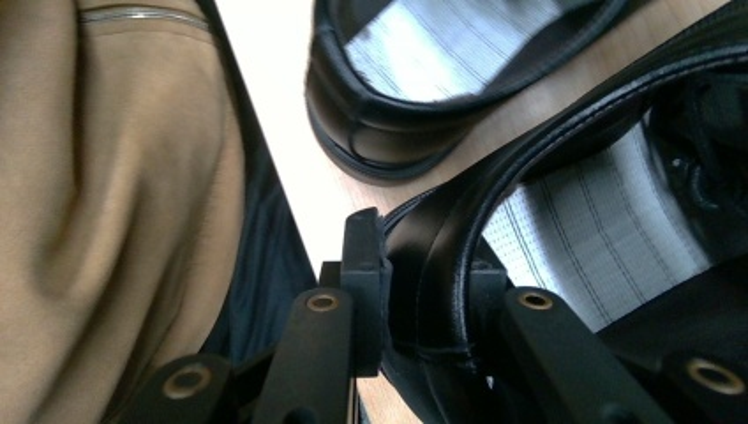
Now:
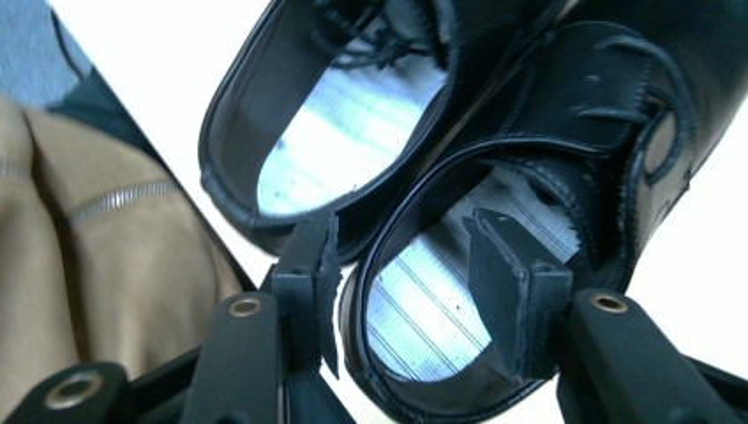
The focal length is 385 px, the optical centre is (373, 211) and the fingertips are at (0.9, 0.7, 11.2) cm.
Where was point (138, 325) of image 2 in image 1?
[137, 150]
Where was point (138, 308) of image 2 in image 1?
[141, 132]
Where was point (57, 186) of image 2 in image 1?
out of view
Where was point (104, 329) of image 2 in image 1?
[102, 142]
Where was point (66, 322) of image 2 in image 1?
[66, 131]
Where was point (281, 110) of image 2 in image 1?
out of view
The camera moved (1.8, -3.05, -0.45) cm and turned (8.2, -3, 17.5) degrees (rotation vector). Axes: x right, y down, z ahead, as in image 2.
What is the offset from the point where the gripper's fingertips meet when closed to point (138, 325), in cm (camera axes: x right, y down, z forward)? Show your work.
Match in image 1: (137, 150)
Lens distortion: small
Corrected for the turn = (137, 150) rotated by (-8.2, 3, -17.5) degrees = (165, 274)
Disparity in y = 274 − 325 = -51 px
Pixels from centre = 274 − 211 = 63 px
Depth = (focal length × move down − pixels from centre × move ahead) / disparity = (385 × (-3.05) − 63 × (-0.45)) / (-51) = (-1174.25 − (-28.35)) / (-51) = -1145.9 / (-51) = 22.5 cm
Right of the camera = (x − centre x) × depth / focal length = (138 − 373) × 22.5 / 385 = -13.7 cm
Down from the camera = (y − centre y) × depth / focal length = (325 − 211) × 22.5 / 385 = 6.7 cm
From the fingertips = (right, down, depth) − fingertips = (-13.7, 6.7, 22.5) − (0.9, 0.7, 11.2) = (-14.6, 6.0, 11.3) cm
Between the fingers? no
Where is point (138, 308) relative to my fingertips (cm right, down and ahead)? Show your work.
Match in image 1: (141, 132)
Lens distortion: small
Corrected for the turn = (141, 132) rotated by (-8.2, 3, -17.5) degrees = (164, 256)
Disparity in y = 256 − 308 = -52 px
Pixels from centre = 256 − 211 = 45 px
Depth = (focal length × move down − pixels from centre × move ahead) / disparity = (385 × (-3.05) − 45 × (-0.45)) / (-52) = (-1174.25 − (-20.25)) / (-52) = -1154 / (-52) = 22.2 cm
Right of the camera = (x − centre x) × depth / focal length = (138 − 373) × 22.2 / 385 = -13.6 cm
Down from the camera = (y − centre y) × depth / focal length = (308 − 211) × 22.2 / 385 = 5.6 cm
From the fingertips = (right, down, depth) − fingertips = (-13.6, 5.6, 22.2) − (0.9, 0.7, 11.2) = (-14.5, 4.9, 11.0) cm
Between the fingers? no
